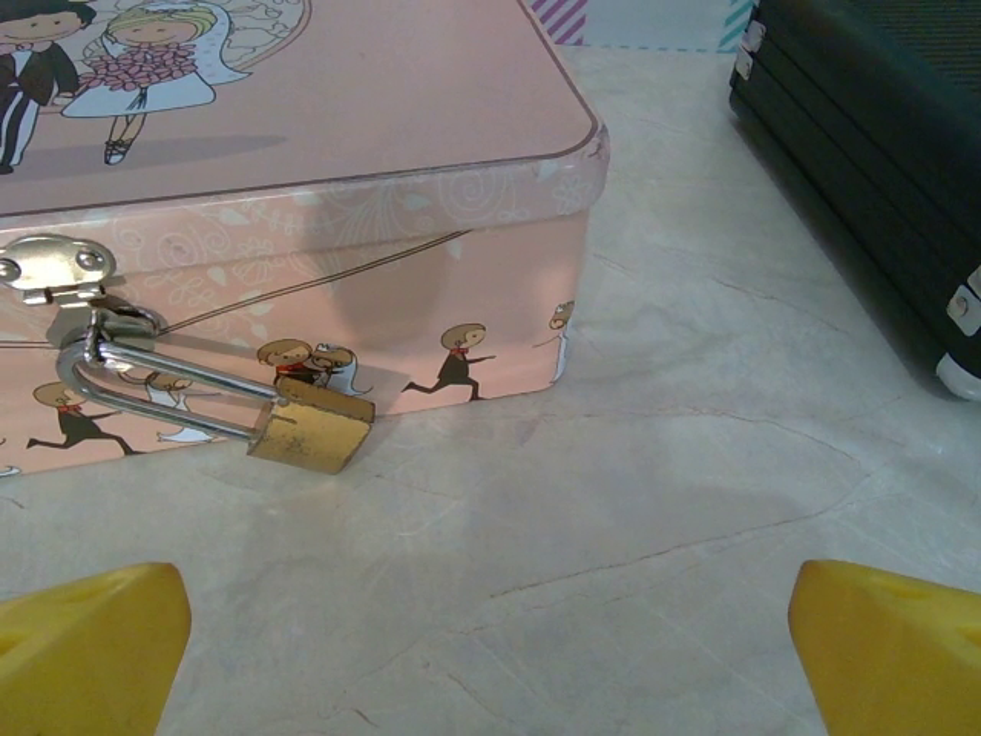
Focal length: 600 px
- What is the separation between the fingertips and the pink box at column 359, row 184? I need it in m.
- 0.085 m
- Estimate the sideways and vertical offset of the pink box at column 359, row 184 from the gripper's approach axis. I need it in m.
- Left 0.026 m and up 0.052 m
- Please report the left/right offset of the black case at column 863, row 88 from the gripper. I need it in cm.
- Right 13.7 cm
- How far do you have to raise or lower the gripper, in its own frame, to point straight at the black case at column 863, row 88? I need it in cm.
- Up 6.9 cm
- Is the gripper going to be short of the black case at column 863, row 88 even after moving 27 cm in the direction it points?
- No
